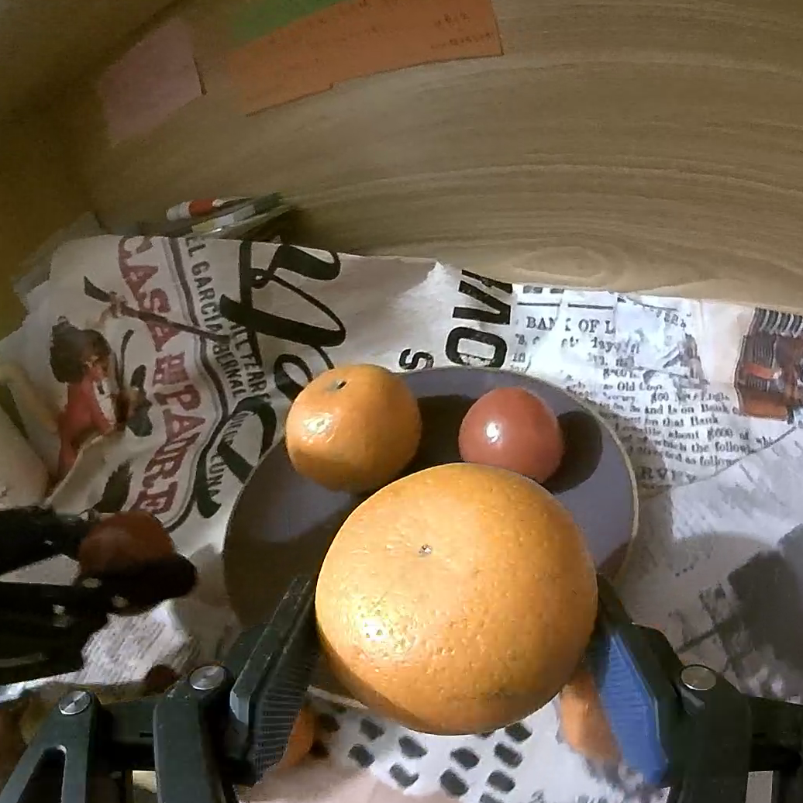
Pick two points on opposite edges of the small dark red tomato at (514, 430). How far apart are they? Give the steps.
True span: about 4.6 cm
Endpoints: (464, 416), (564, 444)
Span in pixels = sqrt((564 - 464)^2 + (444 - 416)^2) = 104 px
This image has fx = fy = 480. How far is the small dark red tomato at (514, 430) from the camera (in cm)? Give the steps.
Distance = focal length * true span / span in pixels = 480 * 4.6 / 104 = 21.2 cm
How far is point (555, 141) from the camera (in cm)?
23.9
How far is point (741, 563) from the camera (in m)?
0.180
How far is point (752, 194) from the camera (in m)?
0.213
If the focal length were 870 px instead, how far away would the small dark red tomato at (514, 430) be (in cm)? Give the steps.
Distance = focal length * true span / span in pixels = 870 * 4.6 / 104 = 38.5 cm
